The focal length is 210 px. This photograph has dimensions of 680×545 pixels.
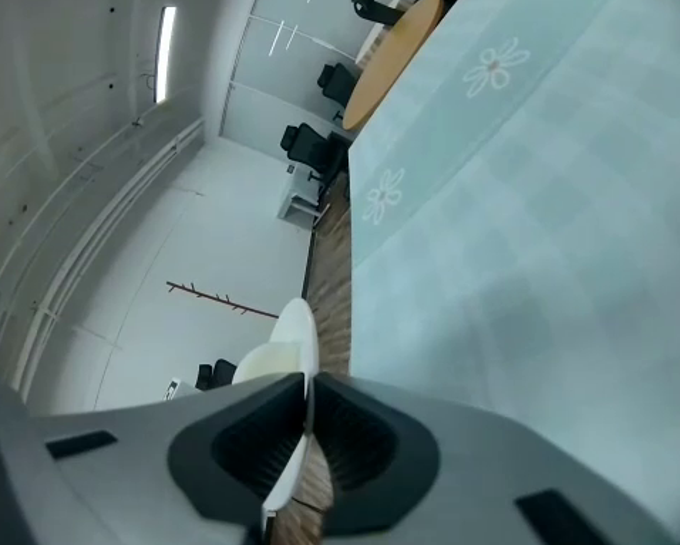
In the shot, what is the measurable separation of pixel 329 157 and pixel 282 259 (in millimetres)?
1559

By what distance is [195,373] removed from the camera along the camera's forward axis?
6.261 feet

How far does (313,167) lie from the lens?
2657mm

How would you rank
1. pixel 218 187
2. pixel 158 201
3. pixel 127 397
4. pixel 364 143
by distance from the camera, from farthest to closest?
pixel 218 187, pixel 158 201, pixel 127 397, pixel 364 143

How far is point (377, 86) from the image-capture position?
0.913 m

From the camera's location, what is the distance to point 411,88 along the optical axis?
0.530 meters

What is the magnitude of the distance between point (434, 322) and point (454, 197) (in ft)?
0.636

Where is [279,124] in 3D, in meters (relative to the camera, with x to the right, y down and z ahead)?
(-0.959, -2.529, 3.118)

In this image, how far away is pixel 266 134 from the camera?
128.57 inches

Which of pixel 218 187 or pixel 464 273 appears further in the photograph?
pixel 218 187

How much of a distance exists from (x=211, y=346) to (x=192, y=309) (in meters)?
0.496

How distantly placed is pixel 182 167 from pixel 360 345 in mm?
4015

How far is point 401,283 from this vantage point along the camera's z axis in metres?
0.362

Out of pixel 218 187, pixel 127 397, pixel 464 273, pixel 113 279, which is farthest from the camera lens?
pixel 218 187

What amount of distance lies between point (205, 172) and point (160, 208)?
1.017m

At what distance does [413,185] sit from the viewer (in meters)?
0.418

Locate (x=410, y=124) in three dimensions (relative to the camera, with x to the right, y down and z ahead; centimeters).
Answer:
(19.3, -38.0, 49.1)

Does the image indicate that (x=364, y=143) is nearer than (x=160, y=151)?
Yes

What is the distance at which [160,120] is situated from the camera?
2360mm

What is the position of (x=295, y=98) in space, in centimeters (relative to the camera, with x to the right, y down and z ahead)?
(-61.5, -271.3, 275.2)

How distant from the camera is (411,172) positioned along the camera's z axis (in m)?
0.434

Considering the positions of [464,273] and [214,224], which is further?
[214,224]

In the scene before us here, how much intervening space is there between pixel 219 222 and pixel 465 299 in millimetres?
3216
